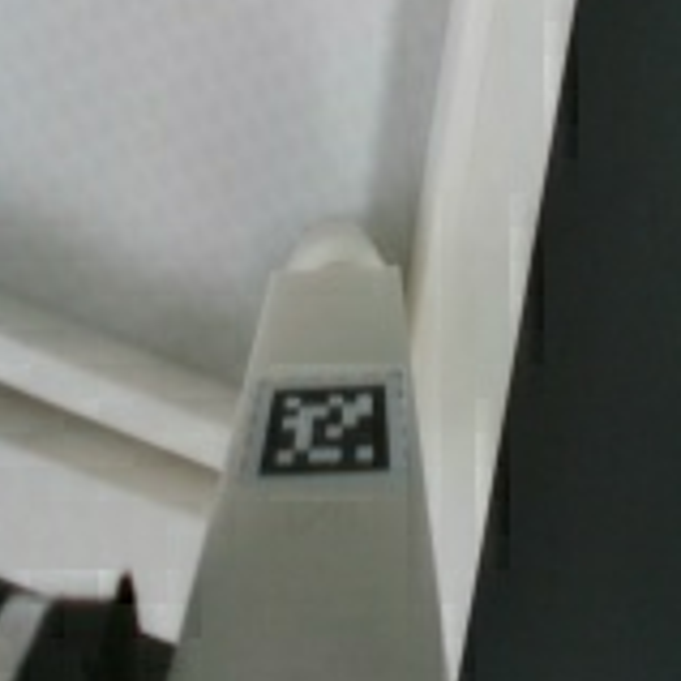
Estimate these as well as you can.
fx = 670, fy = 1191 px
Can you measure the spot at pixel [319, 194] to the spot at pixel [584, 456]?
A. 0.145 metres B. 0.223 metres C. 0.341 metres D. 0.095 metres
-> D. 0.095 metres
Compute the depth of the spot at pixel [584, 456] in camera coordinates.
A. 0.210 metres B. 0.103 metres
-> A. 0.210 metres
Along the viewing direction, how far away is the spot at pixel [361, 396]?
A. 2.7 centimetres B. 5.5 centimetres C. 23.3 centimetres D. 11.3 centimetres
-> D. 11.3 centimetres
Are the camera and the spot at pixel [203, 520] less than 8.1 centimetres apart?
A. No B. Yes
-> A. No
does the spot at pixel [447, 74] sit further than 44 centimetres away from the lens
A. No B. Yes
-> A. No
